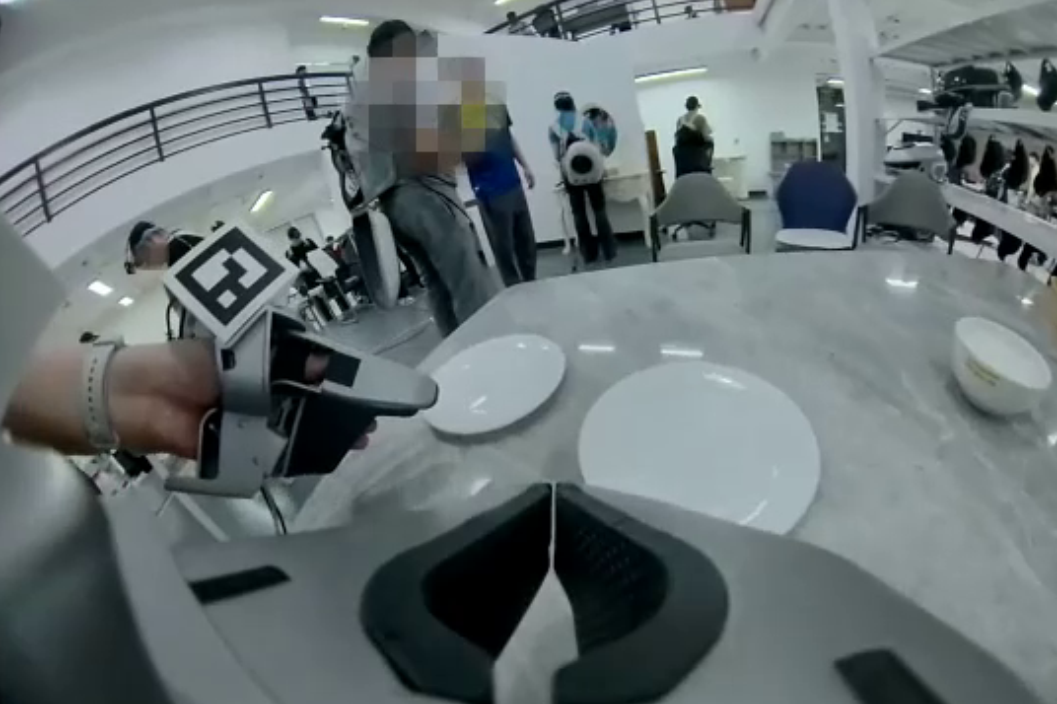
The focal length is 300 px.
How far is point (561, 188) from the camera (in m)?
3.146
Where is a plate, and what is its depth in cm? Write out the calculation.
Pixel: (493, 383)
Edge pixels: (426, 418), (560, 351)
Size in the image = √((560 - 426)² + (418 - 351)²) = 150 px
Real size ≈ 15.0 cm
Distance = focal length · real size / size in the image = 300 · 15.0 / 150 = 30.0 cm
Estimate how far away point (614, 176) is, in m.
2.713
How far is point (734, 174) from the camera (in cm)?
412.3
